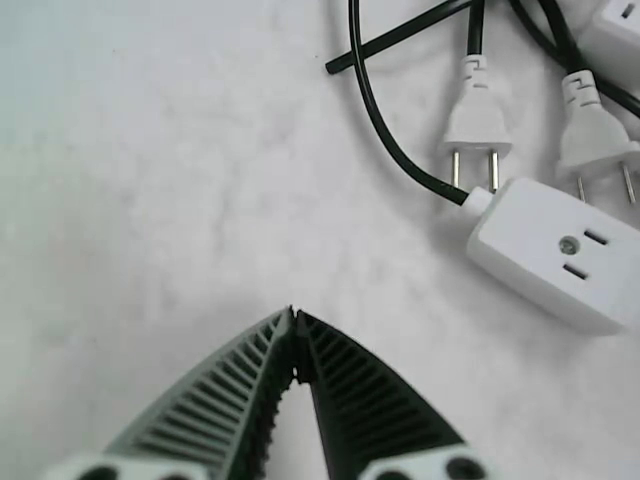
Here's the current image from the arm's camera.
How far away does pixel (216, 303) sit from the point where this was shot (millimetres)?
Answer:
146 millimeters.
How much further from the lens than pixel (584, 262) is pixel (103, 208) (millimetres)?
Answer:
38 millimeters.
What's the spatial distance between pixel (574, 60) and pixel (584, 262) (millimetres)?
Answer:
69 millimeters.
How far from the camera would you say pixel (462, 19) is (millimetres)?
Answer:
155 millimeters.
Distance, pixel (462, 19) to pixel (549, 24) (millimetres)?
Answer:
28 millimeters.
